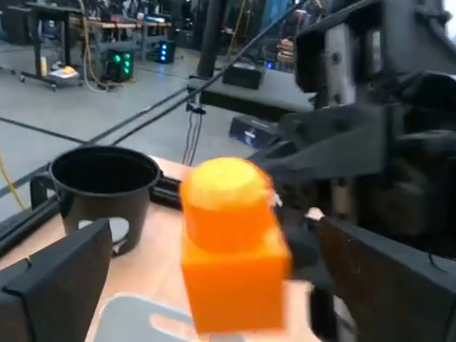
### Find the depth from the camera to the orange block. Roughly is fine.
I'd say 94 mm.

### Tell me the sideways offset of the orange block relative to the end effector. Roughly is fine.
Something like 6 mm to the right.

